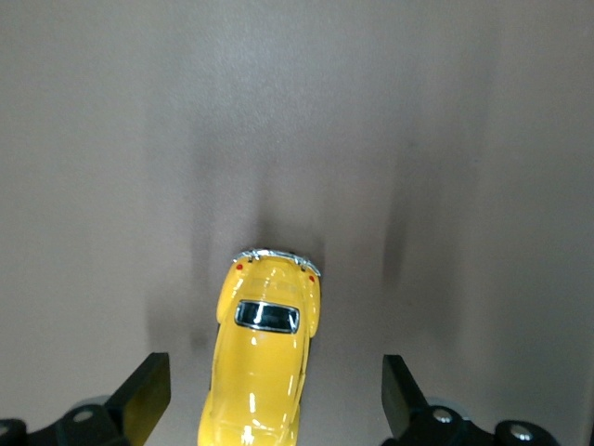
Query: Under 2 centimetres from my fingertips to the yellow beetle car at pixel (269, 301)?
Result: nope
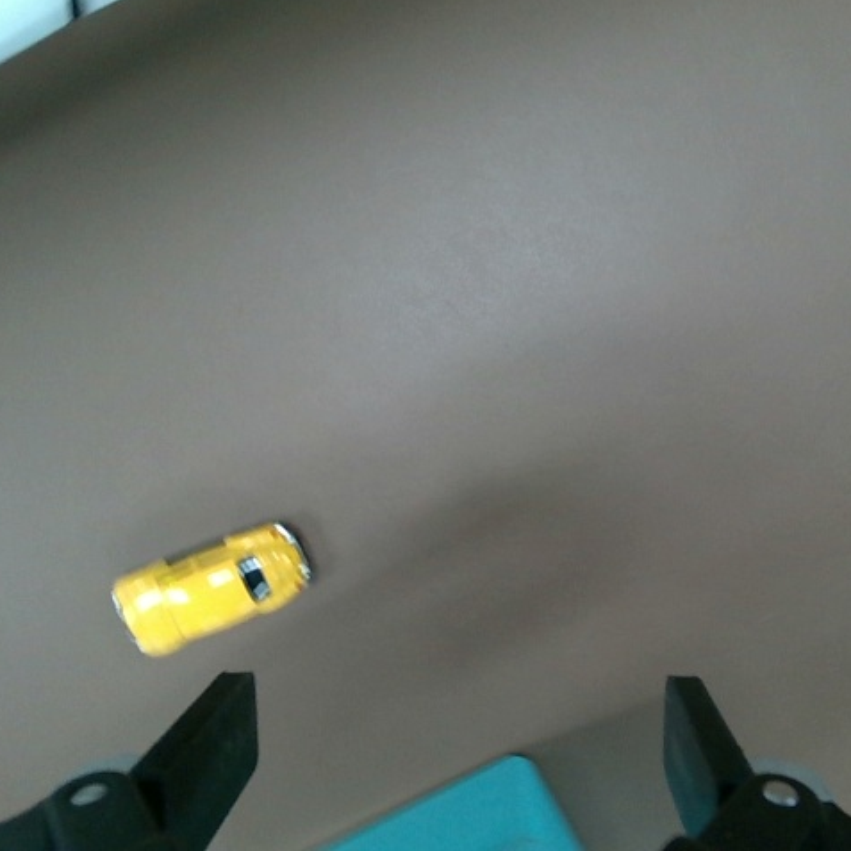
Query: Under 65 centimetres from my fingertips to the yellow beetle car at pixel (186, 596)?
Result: yep
